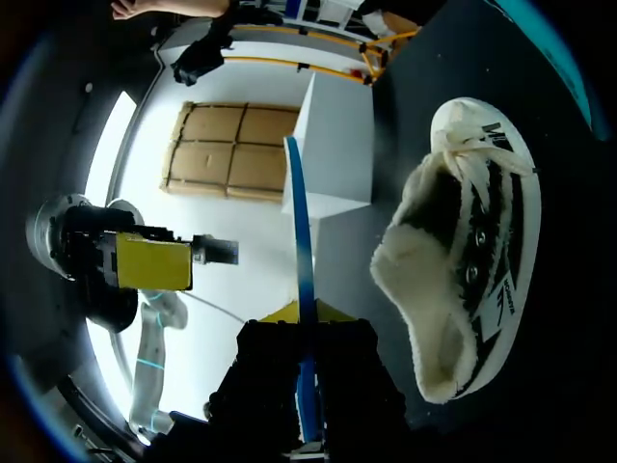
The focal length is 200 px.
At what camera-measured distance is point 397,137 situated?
0.288 metres

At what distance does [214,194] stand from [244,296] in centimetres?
81.6

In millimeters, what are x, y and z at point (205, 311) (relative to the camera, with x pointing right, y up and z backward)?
(-819, -664, -1394)

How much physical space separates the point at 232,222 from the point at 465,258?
1556 mm

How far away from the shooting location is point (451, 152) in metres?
0.096

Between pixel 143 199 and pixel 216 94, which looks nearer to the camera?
pixel 143 199

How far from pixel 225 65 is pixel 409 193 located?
7.676ft

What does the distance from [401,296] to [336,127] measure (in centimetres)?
33.4

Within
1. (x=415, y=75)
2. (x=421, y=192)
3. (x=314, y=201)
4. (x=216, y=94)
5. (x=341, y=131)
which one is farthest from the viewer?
(x=216, y=94)

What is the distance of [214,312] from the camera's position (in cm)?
141.0

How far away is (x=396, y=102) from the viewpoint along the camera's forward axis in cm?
28.8

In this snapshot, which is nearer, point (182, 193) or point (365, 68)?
point (182, 193)

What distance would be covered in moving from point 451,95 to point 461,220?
0.205 meters

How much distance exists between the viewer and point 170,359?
1270 millimetres

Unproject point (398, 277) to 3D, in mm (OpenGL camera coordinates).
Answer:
(63, -34, -128)

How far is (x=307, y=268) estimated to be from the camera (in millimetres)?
99

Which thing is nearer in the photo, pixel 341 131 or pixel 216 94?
pixel 341 131

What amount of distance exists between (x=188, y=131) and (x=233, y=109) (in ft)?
1.372

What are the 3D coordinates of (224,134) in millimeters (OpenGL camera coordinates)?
(-649, 726, -1368)

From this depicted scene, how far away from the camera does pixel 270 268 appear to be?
1.525 meters

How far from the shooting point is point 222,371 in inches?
55.12

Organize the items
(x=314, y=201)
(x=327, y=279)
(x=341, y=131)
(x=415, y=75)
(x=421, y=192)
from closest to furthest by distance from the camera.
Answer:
(x=421, y=192)
(x=415, y=75)
(x=341, y=131)
(x=314, y=201)
(x=327, y=279)

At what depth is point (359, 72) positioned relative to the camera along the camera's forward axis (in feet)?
5.305
